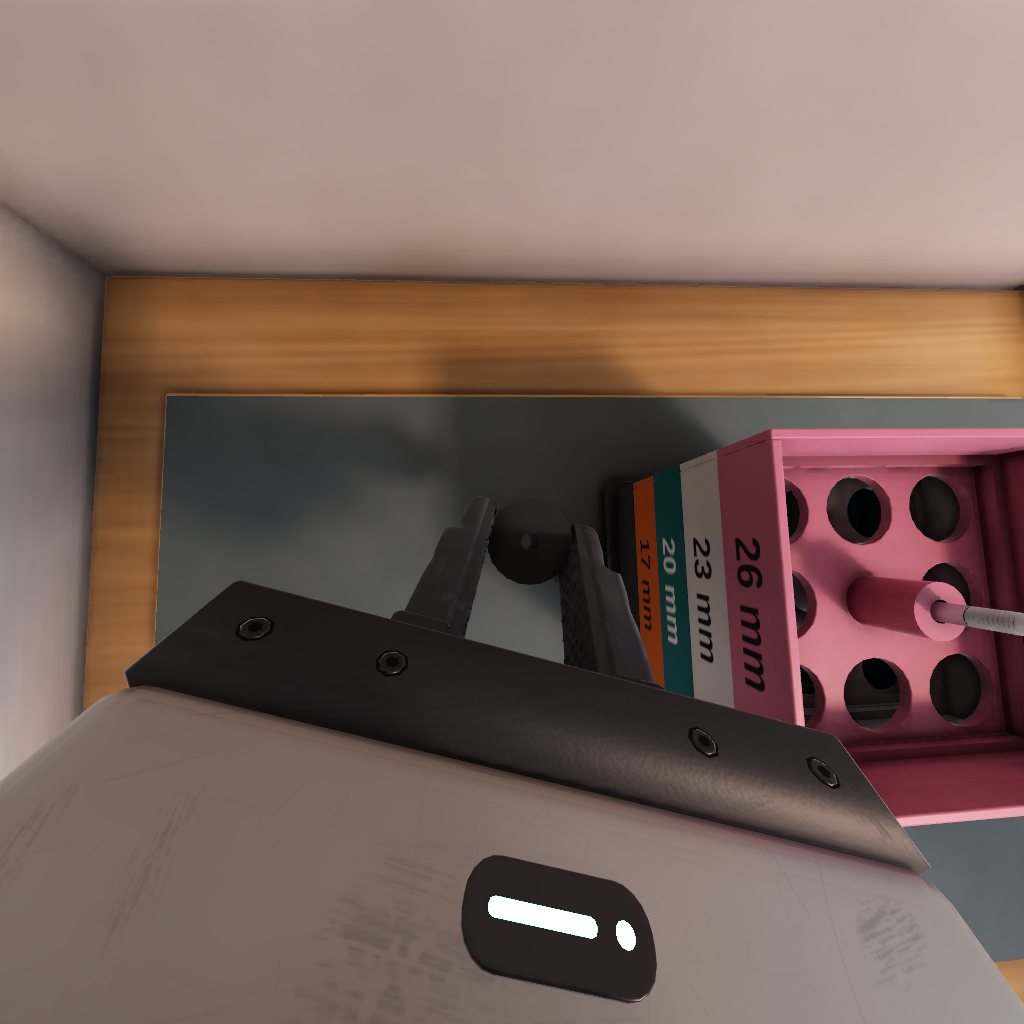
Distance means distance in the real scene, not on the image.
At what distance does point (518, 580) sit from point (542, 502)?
30 millimetres

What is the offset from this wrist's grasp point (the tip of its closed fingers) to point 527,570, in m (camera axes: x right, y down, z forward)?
(-0.001, 0.014, -0.015)

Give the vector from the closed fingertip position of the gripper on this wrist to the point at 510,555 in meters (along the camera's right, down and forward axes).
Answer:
(-0.007, 0.008, -0.015)

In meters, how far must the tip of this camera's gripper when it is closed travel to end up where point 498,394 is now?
0.14

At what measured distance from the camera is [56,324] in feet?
0.72

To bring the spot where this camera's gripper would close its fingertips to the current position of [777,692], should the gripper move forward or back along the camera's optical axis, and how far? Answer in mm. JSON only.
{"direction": "back", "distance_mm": 45}

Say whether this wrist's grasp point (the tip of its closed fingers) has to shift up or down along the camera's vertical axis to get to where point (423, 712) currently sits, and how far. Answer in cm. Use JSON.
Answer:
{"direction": "down", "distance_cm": 1.9}

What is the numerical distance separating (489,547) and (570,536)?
0.03m

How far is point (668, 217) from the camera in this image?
21.8 cm

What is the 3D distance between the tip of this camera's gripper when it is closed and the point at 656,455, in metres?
0.14

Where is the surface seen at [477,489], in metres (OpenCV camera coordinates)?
(-0.022, -0.015, 0.239)

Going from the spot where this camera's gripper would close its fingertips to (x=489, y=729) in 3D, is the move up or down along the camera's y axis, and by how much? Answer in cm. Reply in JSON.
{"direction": "down", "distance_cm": 2.2}

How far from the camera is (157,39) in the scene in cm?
13.4

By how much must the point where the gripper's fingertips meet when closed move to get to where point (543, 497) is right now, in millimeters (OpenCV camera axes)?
(14, -18, 89)

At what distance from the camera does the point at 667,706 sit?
2.49 inches

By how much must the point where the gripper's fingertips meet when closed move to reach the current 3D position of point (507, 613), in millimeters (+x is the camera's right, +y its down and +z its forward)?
(-10, 56, 82)

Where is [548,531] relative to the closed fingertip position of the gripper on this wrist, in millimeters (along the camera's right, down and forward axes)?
(7, -1, -13)

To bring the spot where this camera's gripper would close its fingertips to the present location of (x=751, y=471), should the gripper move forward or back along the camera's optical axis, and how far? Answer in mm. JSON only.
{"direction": "back", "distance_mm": 36}

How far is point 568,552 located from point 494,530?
2.9cm

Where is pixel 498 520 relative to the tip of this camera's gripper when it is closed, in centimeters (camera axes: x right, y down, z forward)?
(-1.2, -0.5, -1.4)
